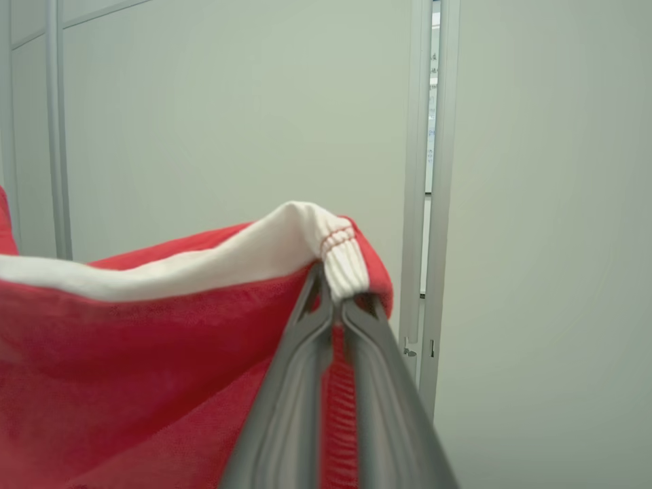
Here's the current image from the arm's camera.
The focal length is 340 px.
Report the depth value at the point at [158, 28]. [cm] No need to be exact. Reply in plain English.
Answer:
Maybe 72 centimetres.
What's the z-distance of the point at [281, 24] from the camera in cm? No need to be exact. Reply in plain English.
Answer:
The depth is 63 centimetres.
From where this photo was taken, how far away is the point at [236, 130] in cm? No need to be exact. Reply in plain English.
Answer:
Somewhere near 69 centimetres.
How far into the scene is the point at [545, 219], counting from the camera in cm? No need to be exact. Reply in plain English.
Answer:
That's 54 centimetres.
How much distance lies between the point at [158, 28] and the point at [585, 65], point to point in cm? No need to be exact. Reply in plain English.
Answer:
About 82 centimetres.
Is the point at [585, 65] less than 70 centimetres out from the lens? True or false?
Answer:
True.
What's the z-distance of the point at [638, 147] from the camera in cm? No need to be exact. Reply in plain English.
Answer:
Close to 48 centimetres.
